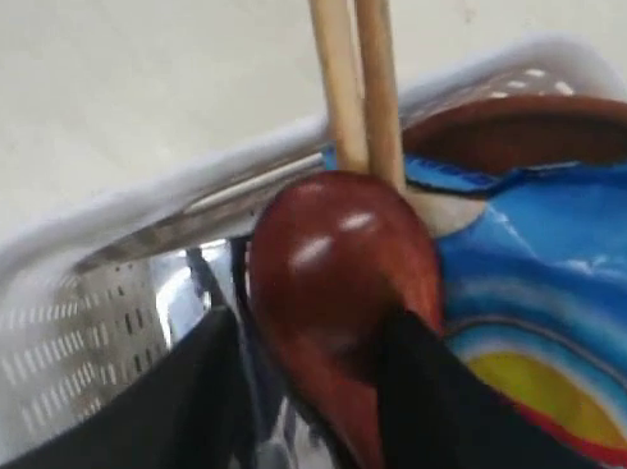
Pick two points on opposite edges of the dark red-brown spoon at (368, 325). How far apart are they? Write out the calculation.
Actual span ≈ 3.6 cm
Endpoints: (291, 380), (440, 275)
Span in pixels = √((440 - 291)² + (380 - 275)²) = 182 px
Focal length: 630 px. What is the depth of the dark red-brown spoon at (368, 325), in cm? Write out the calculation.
Depth = focal length × actual span / span in pixels = 630 × 3.6 / 182 = 12.5 cm
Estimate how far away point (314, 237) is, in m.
0.118
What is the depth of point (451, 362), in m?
0.095
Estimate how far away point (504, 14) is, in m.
0.245
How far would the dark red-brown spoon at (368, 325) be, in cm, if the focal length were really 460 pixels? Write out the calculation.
Depth = focal length × actual span / span in pixels = 460 × 3.6 / 182 = 9.1 cm
